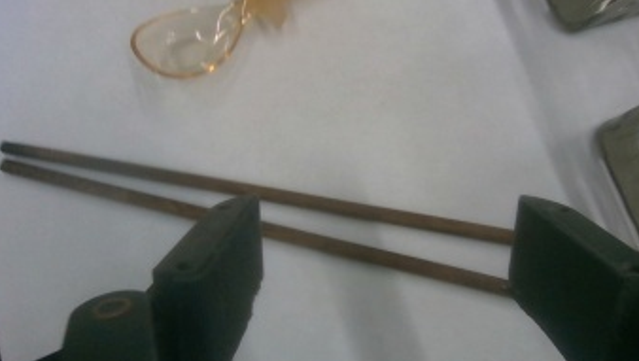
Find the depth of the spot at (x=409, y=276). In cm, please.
15.6cm
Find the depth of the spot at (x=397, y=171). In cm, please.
16.5cm
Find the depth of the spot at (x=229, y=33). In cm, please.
17.1cm
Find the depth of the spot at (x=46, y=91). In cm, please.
16.0cm
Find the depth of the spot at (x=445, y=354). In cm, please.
15.1cm
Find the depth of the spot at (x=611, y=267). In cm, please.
6.4cm
